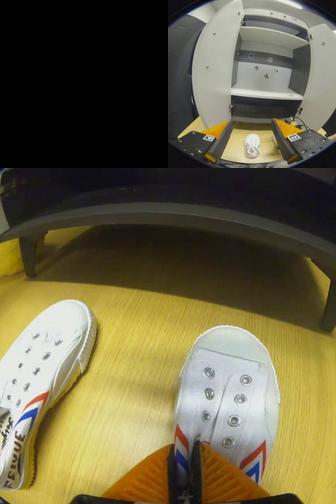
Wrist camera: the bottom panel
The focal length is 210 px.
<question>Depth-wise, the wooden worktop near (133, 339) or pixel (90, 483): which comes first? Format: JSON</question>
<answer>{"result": "pixel (90, 483)"}</answer>
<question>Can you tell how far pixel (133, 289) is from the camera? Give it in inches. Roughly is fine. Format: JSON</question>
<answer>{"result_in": 10}</answer>
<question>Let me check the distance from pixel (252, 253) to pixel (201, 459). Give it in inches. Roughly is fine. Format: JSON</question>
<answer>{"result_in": 14}</answer>
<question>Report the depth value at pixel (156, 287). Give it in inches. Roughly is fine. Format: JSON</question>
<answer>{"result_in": 10}</answer>
